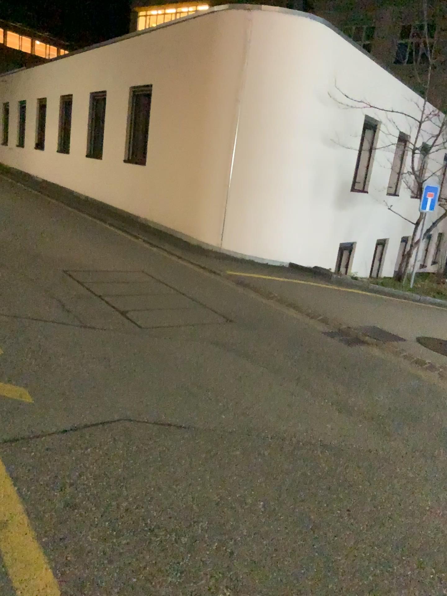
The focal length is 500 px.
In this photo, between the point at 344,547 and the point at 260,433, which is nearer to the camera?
the point at 344,547

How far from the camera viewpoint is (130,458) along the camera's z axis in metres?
2.74

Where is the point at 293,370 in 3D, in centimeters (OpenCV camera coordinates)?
(64, 71, 448)

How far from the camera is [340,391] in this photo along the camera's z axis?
4.20m

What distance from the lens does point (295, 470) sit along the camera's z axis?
2.91 meters

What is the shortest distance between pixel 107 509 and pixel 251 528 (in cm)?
69

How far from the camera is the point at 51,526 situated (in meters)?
2.17

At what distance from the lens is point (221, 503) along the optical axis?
8.23ft

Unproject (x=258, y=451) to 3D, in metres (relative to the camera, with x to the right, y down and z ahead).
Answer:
(0.22, 0.98, 3.04)

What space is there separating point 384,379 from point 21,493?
3.41 metres

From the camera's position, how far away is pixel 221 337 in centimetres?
496

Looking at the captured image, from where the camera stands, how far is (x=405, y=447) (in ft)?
11.2

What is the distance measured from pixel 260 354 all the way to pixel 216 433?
1644mm

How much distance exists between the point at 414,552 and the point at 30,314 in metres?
3.66

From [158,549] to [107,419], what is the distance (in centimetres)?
111

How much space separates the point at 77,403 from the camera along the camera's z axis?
324 cm

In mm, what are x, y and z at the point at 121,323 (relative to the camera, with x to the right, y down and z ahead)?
(-984, 311, 4816)

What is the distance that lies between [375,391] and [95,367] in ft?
7.81

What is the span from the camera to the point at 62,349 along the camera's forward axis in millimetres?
4000
